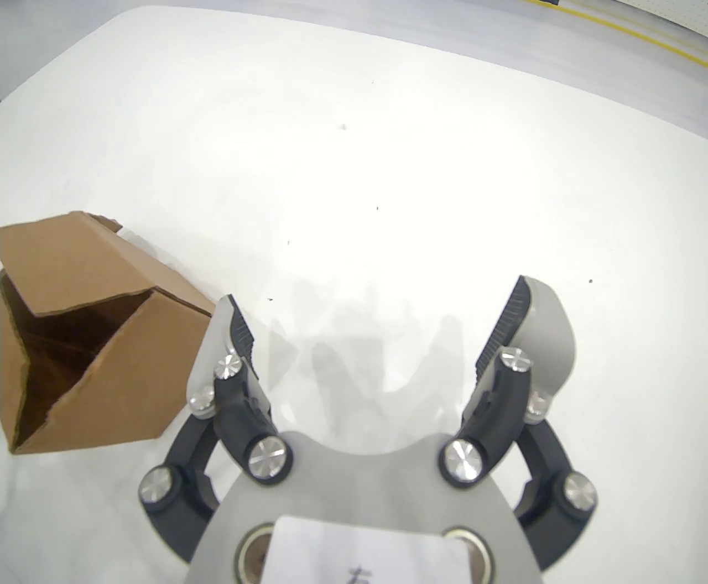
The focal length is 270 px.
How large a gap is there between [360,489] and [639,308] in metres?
0.25

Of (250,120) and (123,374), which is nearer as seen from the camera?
(123,374)

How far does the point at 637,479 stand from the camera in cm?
14.4

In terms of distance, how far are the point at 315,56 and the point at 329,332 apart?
0.34 meters

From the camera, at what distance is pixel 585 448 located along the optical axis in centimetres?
15.2

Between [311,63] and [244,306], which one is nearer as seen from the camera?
[244,306]

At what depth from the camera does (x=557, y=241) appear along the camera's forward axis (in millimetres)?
211

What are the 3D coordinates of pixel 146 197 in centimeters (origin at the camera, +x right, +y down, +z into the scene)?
(-19.6, -7.7, 22.8)

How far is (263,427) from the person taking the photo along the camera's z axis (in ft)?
0.23

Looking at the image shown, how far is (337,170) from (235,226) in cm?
10.3

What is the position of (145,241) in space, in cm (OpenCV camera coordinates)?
(-18.0, -3.4, 21.0)

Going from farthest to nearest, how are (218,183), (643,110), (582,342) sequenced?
(643,110) > (218,183) > (582,342)

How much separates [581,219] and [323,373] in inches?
9.55

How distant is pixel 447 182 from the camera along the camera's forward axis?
235mm

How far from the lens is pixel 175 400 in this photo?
0.15 meters

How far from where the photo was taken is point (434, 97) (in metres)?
0.28

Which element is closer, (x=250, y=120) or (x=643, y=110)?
(x=250, y=120)

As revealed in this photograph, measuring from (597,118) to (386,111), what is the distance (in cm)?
23.0

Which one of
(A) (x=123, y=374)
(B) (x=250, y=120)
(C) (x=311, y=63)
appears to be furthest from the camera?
(C) (x=311, y=63)

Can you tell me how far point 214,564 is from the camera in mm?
45

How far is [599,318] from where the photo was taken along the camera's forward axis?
0.18 m

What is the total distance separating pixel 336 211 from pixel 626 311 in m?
0.23

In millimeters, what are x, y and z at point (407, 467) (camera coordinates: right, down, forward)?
(10, 40, 57)
